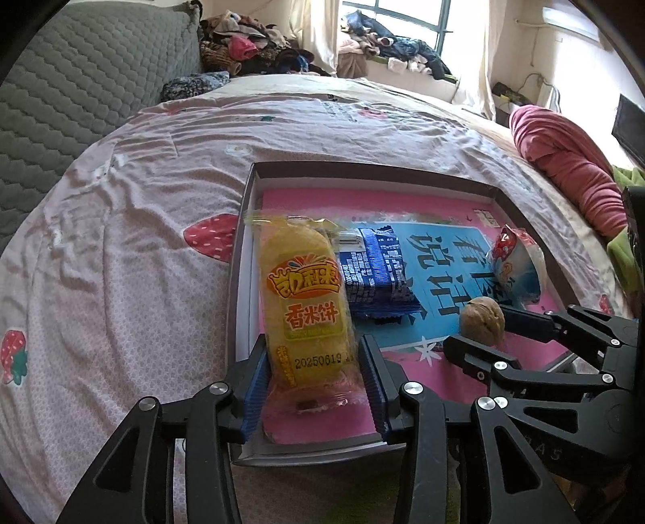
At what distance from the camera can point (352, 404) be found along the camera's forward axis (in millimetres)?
119

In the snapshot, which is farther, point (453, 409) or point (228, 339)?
point (228, 339)

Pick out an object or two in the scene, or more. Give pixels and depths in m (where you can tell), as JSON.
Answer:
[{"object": "pink strawberry-print bedsheet", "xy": [121, 242], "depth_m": 0.173}, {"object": "shallow box", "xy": [403, 171], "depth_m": 0.236}, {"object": "yellow rice-cracker packet", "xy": [306, 306], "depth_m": 0.109}, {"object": "grey quilted headboard", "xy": [61, 89]}, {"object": "rolled pink blanket", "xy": [564, 169]}]

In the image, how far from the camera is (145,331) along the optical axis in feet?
0.43

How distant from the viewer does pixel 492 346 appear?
13.2 cm

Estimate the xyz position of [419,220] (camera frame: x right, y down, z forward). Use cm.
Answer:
(9.7, -5.5, 22.4)

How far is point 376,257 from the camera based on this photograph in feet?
0.51

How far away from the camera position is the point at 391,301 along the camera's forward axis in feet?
0.49

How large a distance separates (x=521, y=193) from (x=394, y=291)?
0.41 metres

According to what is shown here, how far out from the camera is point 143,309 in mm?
141

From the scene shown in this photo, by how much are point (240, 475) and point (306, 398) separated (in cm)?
5.9

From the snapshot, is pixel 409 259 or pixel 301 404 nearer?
pixel 301 404

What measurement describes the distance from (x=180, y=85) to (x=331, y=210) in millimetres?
953

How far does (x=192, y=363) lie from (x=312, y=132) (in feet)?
1.09

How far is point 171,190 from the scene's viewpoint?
0.22 meters

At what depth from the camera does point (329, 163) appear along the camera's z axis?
22.4cm

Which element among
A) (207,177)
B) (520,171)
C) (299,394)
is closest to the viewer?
(299,394)

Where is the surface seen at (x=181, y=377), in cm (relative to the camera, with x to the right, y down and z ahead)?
(-7.9, 5.8, 12.0)
